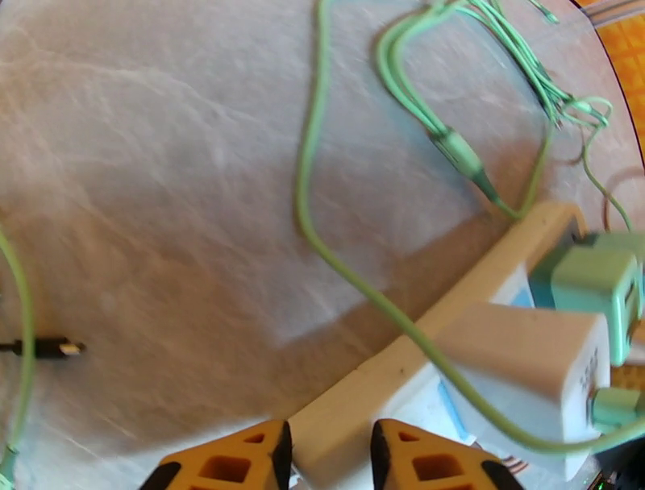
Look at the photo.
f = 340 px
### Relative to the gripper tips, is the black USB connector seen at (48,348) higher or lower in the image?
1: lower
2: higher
2

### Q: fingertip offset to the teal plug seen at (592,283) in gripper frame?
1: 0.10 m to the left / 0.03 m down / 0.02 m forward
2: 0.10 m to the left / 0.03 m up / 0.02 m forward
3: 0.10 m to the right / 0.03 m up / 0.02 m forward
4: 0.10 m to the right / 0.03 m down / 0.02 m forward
3

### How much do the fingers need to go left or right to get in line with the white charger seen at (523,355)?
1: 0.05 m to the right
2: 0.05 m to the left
1

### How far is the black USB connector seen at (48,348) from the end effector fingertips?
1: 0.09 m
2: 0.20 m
1

